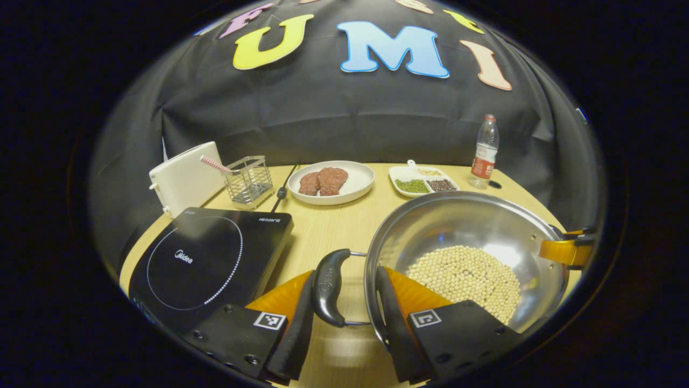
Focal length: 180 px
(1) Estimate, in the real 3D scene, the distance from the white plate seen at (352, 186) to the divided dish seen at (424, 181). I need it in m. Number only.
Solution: 0.196
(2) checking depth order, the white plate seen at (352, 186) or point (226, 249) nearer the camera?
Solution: point (226, 249)
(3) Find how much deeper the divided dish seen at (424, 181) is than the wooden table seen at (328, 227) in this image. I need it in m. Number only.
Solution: 0.103
